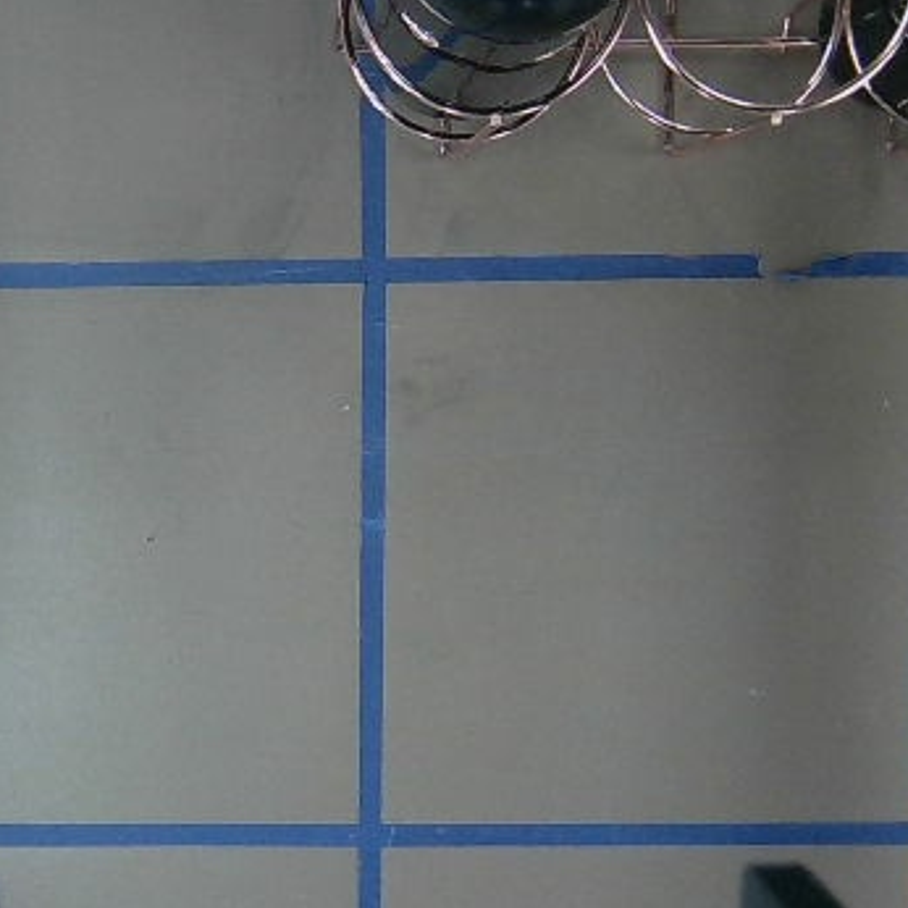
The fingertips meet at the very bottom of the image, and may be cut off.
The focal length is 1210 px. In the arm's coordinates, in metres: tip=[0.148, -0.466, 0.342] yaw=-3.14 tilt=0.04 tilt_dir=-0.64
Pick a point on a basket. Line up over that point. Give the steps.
Basket: at (738, 61)
Spot straight below the gripper: (330, 537)
Error right in the image: about 0.162 m
Error up in the image: about 0.188 m
Image right, in the arm's axes = (cos(yaw), sin(yaw)) = (cos(-3.14), sin(-3.14)) = (-1.000, -0.002)
Image up, in the arm's axes = (-sin(yaw), cos(yaw)) = (0.002, -1.000)
Move = error right * image right + error up * image up = 0.162 * (-1.000, -0.002) + 0.188 * (0.002, -1.000) = (-0.162, -0.188) m
Target = tip + move = (0.148, -0.466) + (-0.162, -0.188) = (-0.014, -0.654) m
Distance to move = sqrt((-0.162)^2 + (-0.188)^2) = 0.248 m
Lined up already (within 0.02 m)? 0.248 >= 0.02, so no
